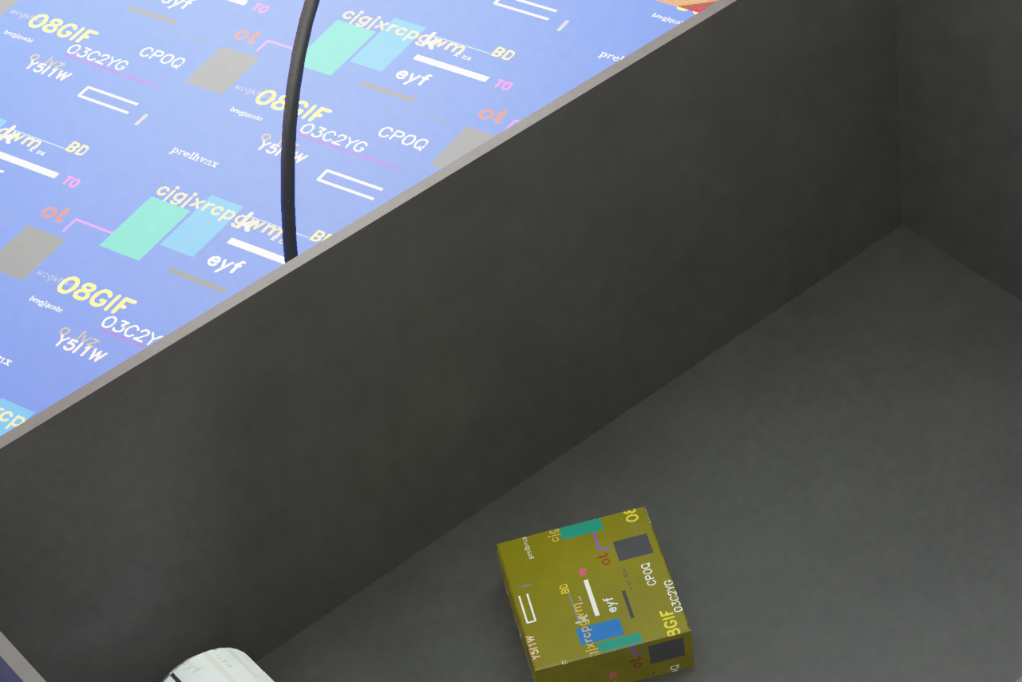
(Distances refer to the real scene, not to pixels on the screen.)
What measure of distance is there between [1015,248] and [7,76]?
0.67 metres

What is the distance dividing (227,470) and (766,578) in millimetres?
277

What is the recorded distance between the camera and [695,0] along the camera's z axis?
2.27 meters

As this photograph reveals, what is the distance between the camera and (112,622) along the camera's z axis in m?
1.22

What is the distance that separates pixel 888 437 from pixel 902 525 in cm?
6.2

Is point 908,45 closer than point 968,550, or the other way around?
point 968,550

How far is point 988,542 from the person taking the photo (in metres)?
1.30

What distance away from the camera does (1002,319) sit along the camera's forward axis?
1412 millimetres

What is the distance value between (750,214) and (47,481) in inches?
16.66

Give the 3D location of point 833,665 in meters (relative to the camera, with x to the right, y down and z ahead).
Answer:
(0.155, 0.156, 1.256)

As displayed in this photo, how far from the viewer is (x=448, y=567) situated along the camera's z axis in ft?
4.37

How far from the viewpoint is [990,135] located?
136.4 cm

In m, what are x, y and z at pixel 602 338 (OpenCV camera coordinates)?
(0.047, -0.001, 1.352)

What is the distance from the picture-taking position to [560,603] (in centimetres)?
126.9

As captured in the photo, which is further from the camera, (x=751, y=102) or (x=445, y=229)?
(x=751, y=102)

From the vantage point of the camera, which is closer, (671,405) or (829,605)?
(829,605)

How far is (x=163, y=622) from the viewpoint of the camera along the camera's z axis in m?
1.24
